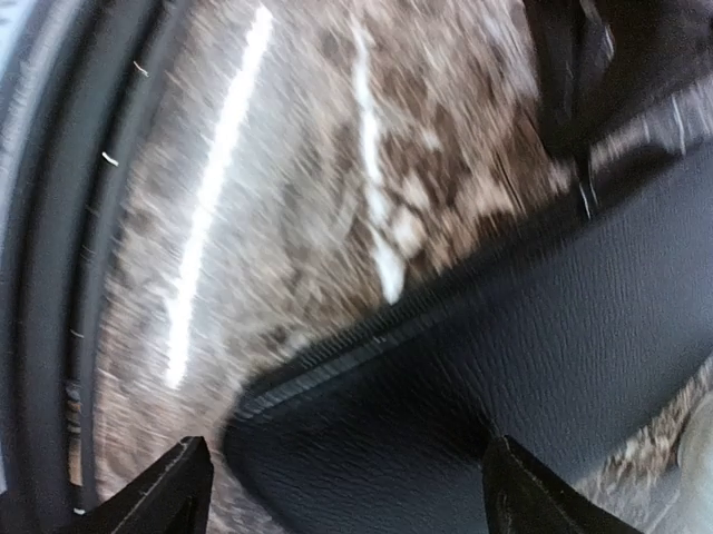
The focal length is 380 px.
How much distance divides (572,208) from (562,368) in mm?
62

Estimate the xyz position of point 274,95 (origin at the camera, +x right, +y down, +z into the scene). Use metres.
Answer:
(-0.024, -0.059, 0.119)

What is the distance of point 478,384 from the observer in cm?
12.2

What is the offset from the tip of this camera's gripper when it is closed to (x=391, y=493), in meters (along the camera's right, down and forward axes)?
(0.016, 0.031, 0.029)

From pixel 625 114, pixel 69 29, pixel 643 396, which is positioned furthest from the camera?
pixel 643 396

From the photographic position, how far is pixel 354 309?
0.125m

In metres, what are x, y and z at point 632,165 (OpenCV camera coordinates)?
(0.127, -0.046, 0.132)

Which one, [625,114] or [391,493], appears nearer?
[625,114]

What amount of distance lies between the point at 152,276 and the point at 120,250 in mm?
15

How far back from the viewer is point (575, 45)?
0.319 ft

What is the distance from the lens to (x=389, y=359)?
0.121m

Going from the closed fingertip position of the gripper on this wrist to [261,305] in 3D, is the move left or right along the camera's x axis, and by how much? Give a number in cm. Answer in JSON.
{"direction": "left", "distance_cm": 2.8}

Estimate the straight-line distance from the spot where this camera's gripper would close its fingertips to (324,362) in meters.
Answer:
0.036

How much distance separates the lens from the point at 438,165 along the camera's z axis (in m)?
0.126

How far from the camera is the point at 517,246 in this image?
127 millimetres

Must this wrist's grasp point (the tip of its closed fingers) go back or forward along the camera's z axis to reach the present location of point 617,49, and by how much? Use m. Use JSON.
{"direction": "back", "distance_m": 0.028}

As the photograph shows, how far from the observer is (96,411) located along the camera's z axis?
11.8cm

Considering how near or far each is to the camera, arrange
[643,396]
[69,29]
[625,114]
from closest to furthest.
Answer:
[625,114], [69,29], [643,396]

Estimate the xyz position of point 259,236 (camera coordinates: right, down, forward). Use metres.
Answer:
(-0.028, -0.010, 0.121)

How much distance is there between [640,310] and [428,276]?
103 mm

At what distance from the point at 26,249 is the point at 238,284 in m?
0.090

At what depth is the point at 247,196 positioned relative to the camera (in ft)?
0.395

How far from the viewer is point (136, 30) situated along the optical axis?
0.112 meters

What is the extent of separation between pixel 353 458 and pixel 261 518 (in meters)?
0.049

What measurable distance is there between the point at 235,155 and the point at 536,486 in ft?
0.415

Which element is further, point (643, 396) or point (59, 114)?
point (643, 396)
